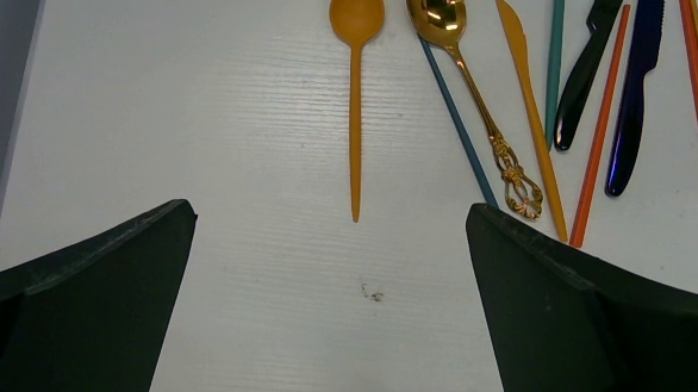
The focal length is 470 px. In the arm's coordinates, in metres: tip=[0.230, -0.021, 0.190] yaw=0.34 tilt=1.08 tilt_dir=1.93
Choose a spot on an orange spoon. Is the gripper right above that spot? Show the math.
Orange spoon: pixel (354, 80)
Going straight down, the gripper lands at: (350, 234)
Gap right in the picture ≈ 0.004 m
Gap up in the picture ≈ 0.113 m
Picture right, in the arm's axes = (cos(yaw), sin(yaw)) = (cos(0.34), sin(0.34)) = (0.943, 0.333)
Picture up, in the arm's axes = (-sin(yaw), cos(yaw)) = (-0.333, 0.943)
Move = gap right × picture right + gap up × picture up = 0.004 × (0.943, 0.333) + 0.113 × (-0.333, 0.943) = (-0.034, 0.108) m
Target = tip + move = (0.230, -0.021) + (-0.034, 0.108) = (0.196, 0.087) m
Length of the move = √((-0.034)² + 0.108²) = 0.113 m
Lined up (within 0.02 m)? 0.113 ≥ 0.02, so no
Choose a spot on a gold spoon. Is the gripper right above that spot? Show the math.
Gold spoon: pixel (453, 32)
Going straight down, the gripper lands at: (350, 234)
Gap right in the picture ≈ 0.076 m
Gap up in the picture ≈ 0.144 m
Picture right, in the arm's axes = (cos(yaw), sin(yaw)) = (cos(0.34), sin(0.34)) = (0.943, 0.333)
Picture up, in the arm's axes = (-sin(yaw), cos(yaw)) = (-0.333, 0.943)
Move = gap right × picture right + gap up × picture up = 0.076 × (0.943, 0.333) + 0.144 × (-0.333, 0.943) = (0.024, 0.161) m
Target = tip + move = (0.230, -0.021) + (0.024, 0.161) = (0.254, 0.140) m
Length of the move = √(0.024² + 0.161²) = 0.163 m
Lined up (within 0.02 m)? 0.163 ≥ 0.02, so no
